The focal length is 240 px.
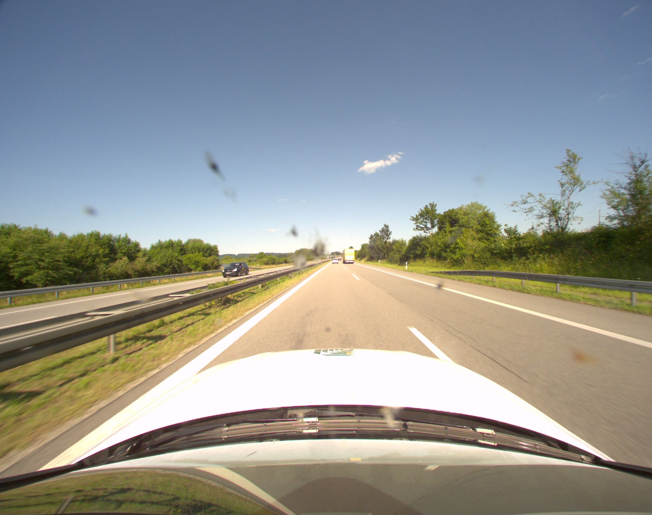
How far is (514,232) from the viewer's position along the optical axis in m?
17.9

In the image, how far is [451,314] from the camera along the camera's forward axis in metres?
6.46

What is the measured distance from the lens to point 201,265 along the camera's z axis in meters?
45.4

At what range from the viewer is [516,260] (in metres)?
17.1

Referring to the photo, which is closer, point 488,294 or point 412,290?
point 488,294

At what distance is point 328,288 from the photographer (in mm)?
12507

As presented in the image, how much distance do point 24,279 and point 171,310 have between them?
26.1 m

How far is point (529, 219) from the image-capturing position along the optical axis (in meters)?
16.4

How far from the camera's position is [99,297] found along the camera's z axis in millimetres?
14260

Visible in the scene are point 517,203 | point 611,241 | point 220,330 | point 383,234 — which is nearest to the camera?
point 220,330

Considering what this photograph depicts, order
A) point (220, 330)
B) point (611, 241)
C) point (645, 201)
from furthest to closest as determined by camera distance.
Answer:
point (611, 241), point (645, 201), point (220, 330)

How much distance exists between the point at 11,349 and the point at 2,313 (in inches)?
499

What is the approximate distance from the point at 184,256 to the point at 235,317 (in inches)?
1767

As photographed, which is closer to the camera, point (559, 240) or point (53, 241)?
point (559, 240)

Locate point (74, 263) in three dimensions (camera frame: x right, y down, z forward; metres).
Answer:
(-25.74, 0.78, 24.48)

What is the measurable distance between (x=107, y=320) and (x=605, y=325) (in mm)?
9382

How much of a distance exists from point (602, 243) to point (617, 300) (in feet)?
23.1

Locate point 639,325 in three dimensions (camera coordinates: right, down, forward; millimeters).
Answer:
(6641, 1482, 5247)

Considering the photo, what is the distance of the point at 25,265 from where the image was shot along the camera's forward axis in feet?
67.4

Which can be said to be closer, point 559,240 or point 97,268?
point 559,240

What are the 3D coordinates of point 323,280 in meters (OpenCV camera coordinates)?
(-0.53, 1.69, 17.39)

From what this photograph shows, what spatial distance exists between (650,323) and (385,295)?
6523 mm

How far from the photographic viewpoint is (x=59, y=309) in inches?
393
